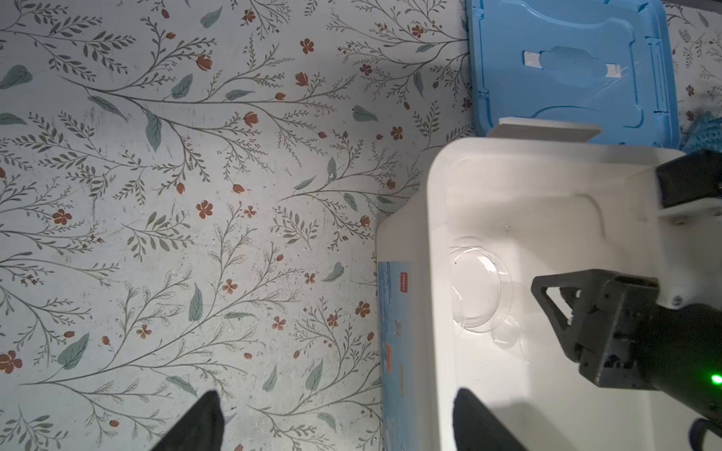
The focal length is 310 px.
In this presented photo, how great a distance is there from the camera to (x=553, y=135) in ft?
0.821

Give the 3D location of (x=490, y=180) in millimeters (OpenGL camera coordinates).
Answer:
(92, 30, -231)

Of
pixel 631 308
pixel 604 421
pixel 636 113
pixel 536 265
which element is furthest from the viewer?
pixel 636 113

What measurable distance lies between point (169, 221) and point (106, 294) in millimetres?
85

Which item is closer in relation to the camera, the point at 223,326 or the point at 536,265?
the point at 223,326

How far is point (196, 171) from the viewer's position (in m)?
0.311

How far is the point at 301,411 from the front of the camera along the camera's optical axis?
0.314m

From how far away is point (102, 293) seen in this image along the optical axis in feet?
0.899

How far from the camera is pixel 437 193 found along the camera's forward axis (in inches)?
7.57

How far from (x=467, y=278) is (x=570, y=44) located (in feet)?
1.165

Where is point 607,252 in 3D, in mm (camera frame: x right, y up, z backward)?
(231, -24, -310)

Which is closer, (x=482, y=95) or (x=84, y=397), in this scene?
(x=84, y=397)

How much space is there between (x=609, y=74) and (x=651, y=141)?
0.113 metres

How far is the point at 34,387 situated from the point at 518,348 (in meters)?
0.508

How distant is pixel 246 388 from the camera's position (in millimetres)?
301

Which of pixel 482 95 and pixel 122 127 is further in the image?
pixel 482 95

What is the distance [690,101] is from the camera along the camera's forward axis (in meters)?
0.533

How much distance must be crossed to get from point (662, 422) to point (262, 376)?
1.147ft

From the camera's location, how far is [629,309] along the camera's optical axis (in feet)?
0.681

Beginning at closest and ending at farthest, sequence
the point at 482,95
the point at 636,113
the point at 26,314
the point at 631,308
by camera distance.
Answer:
the point at 631,308, the point at 26,314, the point at 482,95, the point at 636,113

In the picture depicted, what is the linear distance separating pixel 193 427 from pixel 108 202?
0.304 meters

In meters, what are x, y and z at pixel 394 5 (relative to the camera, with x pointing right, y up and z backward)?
(0.040, 0.261, -0.402)

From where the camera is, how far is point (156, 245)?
0.292 metres
